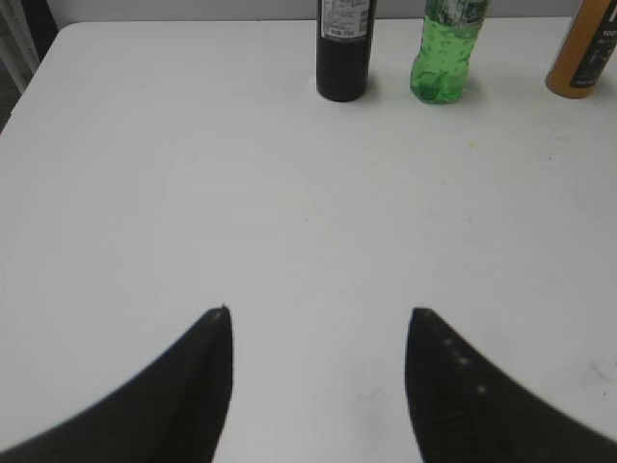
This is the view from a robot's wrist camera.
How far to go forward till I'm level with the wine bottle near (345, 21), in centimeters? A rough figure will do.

40 cm

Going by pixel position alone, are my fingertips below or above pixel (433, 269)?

Below

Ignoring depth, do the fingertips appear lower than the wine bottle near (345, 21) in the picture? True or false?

True

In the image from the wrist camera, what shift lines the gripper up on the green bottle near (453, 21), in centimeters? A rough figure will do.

Right by 14 cm, up by 8 cm

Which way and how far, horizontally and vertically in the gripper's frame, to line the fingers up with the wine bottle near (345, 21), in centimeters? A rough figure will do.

Right by 3 cm, up by 8 cm

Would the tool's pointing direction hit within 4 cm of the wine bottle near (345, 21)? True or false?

False

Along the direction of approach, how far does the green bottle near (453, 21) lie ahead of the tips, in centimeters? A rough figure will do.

40 cm

